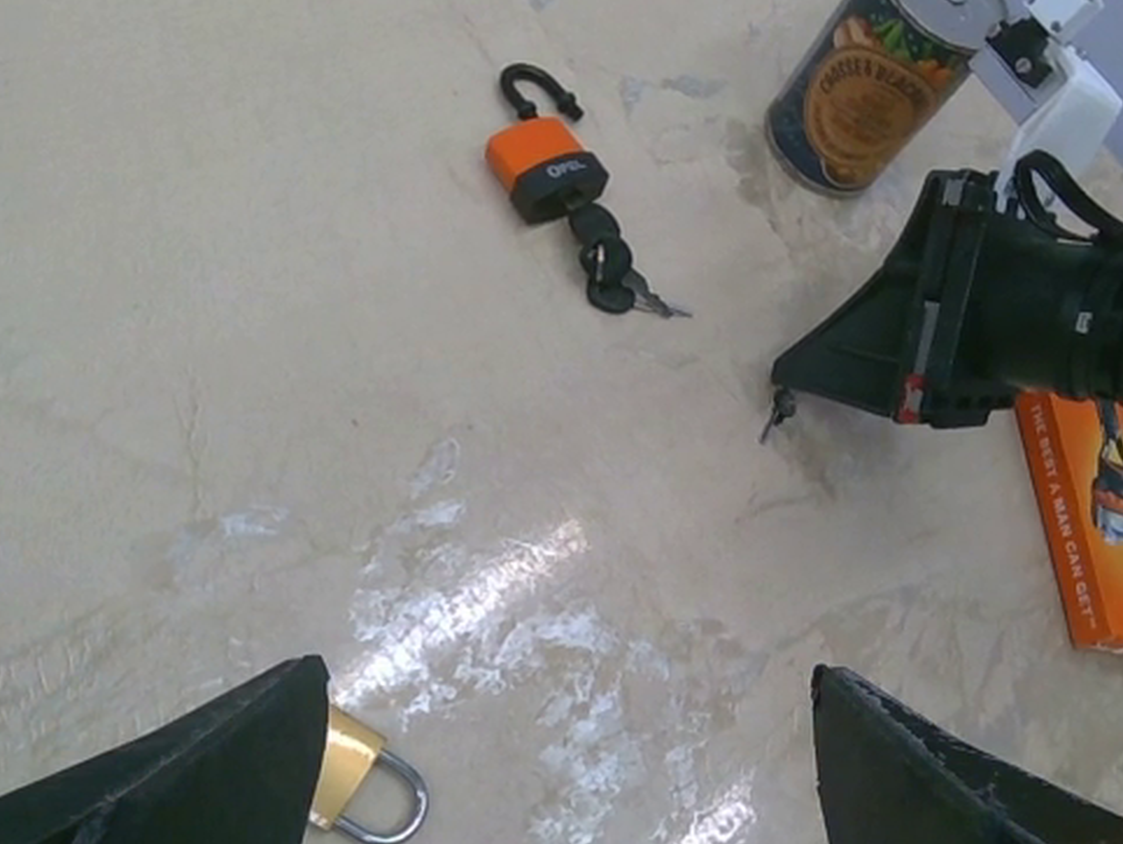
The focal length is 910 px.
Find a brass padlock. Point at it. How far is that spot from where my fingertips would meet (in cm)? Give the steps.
Where the fingertips would meet: pixel (565, 684), depth ≈ 14.8 cm
Brass padlock: pixel (355, 747), depth ≈ 31.4 cm
Forward = object depth − fingertip depth = 31.4 − 14.8 = 16.6 cm
Right of the fingertips ≈ -8.2 cm
Down from the fingertips ≈ 4.9 cm
Distance = √(forward² + right² + down²) = √(16.6² + (-8.2)² + 4.9²) = 19.2 cm
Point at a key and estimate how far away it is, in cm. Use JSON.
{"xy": [651, 304], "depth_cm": 43.5}
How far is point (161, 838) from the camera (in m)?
0.093
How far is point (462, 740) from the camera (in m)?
0.340
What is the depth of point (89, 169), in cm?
36.1
